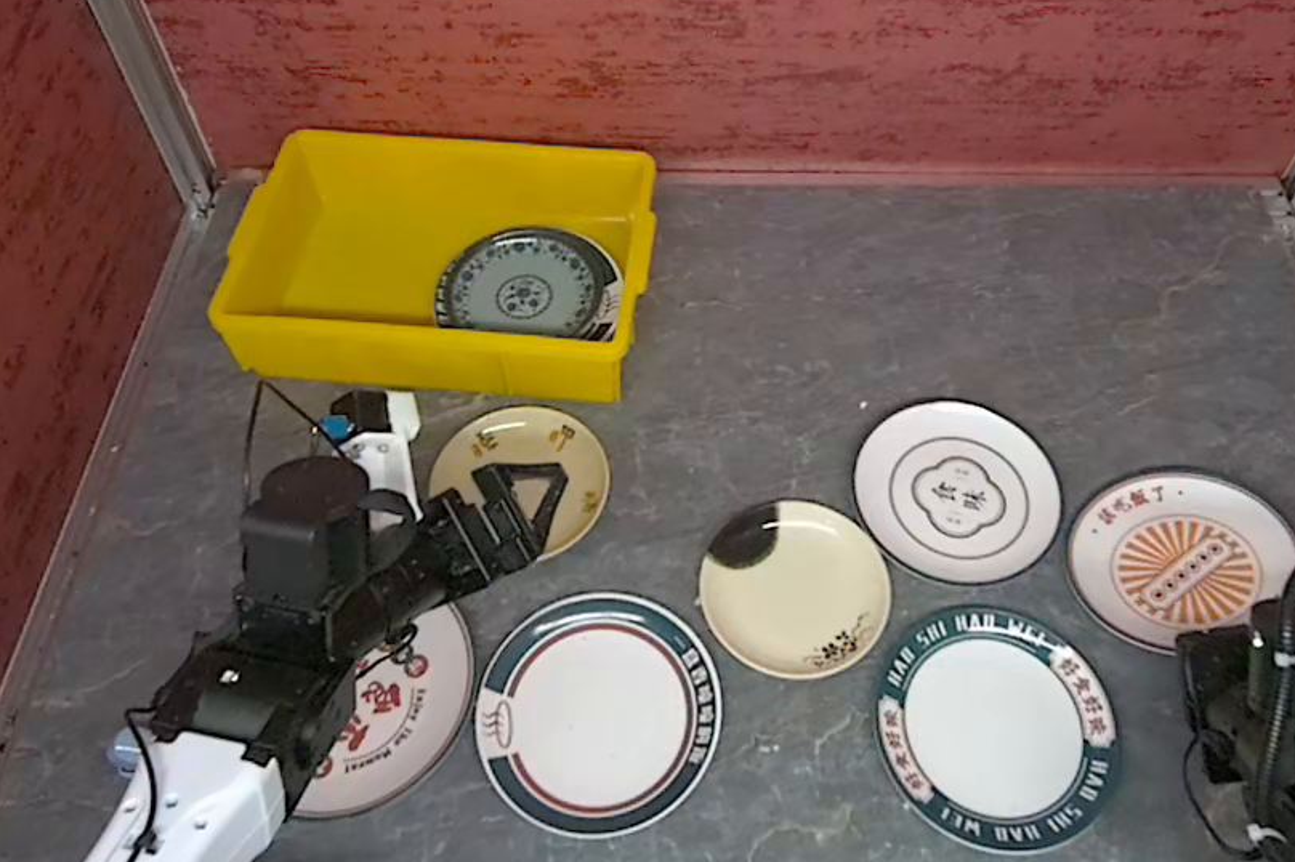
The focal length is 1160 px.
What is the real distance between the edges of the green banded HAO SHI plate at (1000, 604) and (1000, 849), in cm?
17.9
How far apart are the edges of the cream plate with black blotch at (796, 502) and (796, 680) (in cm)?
14.5
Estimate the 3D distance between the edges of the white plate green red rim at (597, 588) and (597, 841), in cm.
18.4
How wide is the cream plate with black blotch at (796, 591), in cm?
15.8
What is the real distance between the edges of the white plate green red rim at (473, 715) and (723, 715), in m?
0.186
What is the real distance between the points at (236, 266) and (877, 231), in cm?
62.8
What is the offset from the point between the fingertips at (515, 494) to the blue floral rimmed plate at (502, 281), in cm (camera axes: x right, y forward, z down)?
-6.4, 31.8, -15.3
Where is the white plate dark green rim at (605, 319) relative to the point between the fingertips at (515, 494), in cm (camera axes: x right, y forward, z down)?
3.9, 28.5, -11.6
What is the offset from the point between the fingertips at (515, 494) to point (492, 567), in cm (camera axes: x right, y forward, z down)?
0.3, -10.3, 2.8
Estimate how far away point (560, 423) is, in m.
1.033
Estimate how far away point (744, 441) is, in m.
1.048
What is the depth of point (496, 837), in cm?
82.3
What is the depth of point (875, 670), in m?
0.893
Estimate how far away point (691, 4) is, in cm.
110.6
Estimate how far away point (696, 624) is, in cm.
91.2
